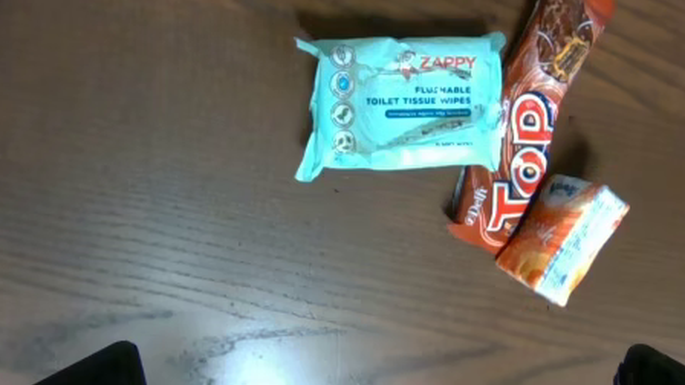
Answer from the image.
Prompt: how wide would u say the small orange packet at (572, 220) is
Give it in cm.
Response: 4.5 centimetres, roughly.

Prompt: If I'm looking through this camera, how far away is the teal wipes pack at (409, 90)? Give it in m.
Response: It's 0.274 metres away.

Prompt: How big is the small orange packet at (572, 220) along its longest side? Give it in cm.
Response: About 7.1 centimetres.

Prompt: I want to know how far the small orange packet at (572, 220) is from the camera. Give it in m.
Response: The small orange packet at (572, 220) sits about 0.285 metres away.

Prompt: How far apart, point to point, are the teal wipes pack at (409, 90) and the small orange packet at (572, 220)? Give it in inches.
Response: Approximately 4.7 inches.

